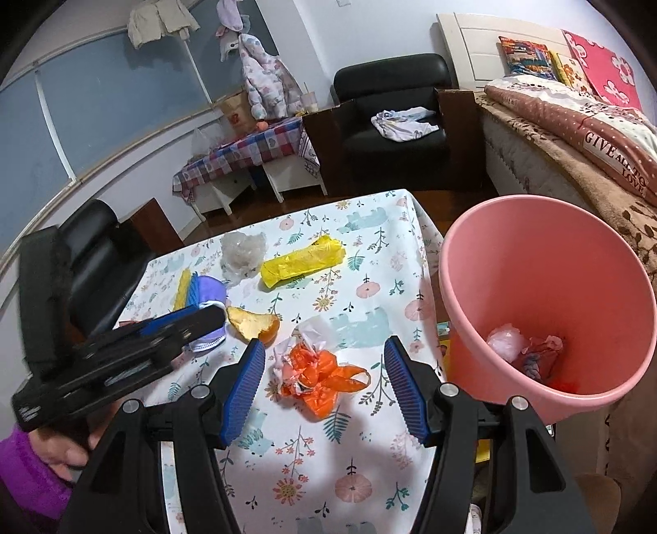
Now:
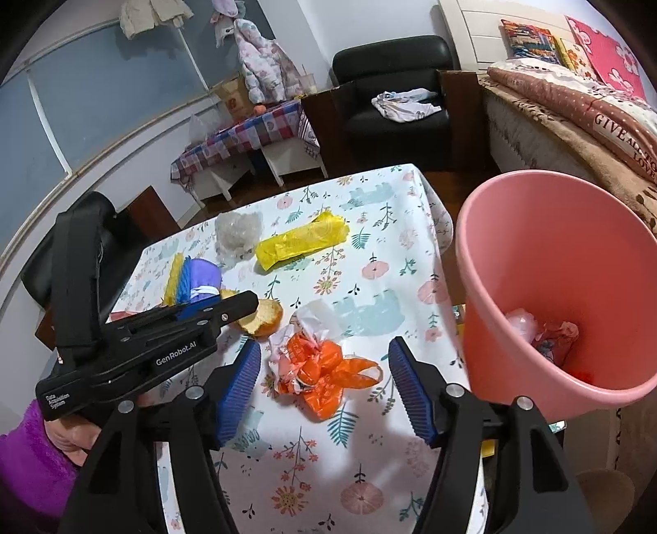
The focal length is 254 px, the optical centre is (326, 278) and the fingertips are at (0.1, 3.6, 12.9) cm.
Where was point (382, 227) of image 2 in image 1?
[376, 251]
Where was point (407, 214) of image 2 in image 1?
[398, 238]
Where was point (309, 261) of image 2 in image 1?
[309, 281]
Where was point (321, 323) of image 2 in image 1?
[319, 336]
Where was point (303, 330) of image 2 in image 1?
[304, 342]
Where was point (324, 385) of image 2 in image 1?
[321, 389]
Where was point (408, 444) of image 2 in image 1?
[393, 441]
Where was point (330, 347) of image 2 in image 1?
[327, 356]
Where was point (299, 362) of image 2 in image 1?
[299, 368]
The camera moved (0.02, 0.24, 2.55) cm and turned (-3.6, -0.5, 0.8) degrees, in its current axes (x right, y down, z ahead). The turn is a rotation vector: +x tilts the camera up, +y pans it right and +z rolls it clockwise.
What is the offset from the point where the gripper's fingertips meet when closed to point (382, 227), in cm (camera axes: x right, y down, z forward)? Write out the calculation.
Match in image 1: (376, 251)
Lens distortion: small
Corrected for the turn = (376, 251) rotated by (3.6, 0.5, -0.8) degrees = (378, 234)
Parallax in y = 234 - 227 = 7 px, too small to triangulate
Estimated depth ≈ 23.9 cm
Right of the camera ≈ 5.5 cm
Down from the camera ≈ -5.0 cm
From the fingertips = (right, down, depth) - fingertips = (5.5, -5.0, 23.9) - (0.1, 3.6, 12.9) = (5.4, -8.6, 11.0) cm
Would closing now pinch that exact spot? no
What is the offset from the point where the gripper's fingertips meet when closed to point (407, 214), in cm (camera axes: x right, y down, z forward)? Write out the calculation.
Match in image 1: (398, 238)
Lens distortion: small
Corrected for the turn = (398, 238) rotated by (3.6, 0.5, -0.8) degrees = (401, 220)
Parallax in x = 401 - 407 = -6 px, too small to triangulate
Estimated depth ≈ 23.1 cm
Right of the camera ≈ 7.8 cm
Down from the camera ≈ -6.2 cm
From the fingertips = (right, down, depth) - fingertips = (7.8, -6.2, 23.1) - (0.1, 3.6, 12.9) = (7.7, -9.8, 10.2) cm
Would closing now pinch that exact spot? no
